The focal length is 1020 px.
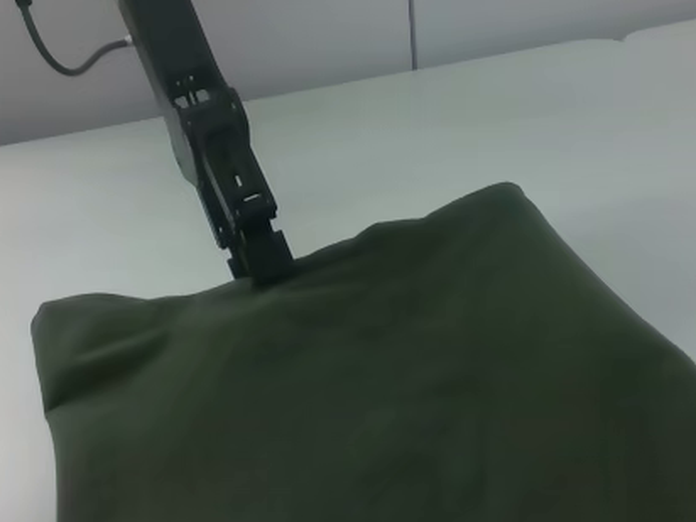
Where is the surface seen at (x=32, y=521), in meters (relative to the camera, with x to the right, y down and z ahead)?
(-0.111, 0.092, 0.362)

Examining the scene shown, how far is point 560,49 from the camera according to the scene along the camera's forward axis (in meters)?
0.80

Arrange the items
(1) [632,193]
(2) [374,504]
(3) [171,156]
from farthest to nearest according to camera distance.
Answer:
1. (3) [171,156]
2. (1) [632,193]
3. (2) [374,504]

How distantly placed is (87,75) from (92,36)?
0.03 metres

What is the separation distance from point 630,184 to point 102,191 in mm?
314

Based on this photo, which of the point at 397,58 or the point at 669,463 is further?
the point at 397,58

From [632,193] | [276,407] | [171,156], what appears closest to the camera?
[276,407]

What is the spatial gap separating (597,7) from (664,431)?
55.2 centimetres

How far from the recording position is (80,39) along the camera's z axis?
2.458 ft

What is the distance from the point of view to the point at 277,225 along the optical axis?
566mm

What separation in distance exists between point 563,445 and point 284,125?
15.83 inches

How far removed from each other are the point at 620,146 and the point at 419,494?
0.34 metres

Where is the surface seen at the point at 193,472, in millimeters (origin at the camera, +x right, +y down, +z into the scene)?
(-55, 76, 366)

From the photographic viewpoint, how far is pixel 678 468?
1.131 feet

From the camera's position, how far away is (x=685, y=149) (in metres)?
0.60

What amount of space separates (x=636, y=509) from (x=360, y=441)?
100 mm

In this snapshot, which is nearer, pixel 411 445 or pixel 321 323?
pixel 411 445

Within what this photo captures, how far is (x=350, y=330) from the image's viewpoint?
0.43 metres

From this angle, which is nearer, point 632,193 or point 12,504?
point 12,504

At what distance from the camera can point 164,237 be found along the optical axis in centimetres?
56.6

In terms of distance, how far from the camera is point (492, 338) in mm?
424

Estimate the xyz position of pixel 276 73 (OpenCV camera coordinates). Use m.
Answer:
(-0.055, -0.145, 0.795)

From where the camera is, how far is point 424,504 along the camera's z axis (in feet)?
1.12
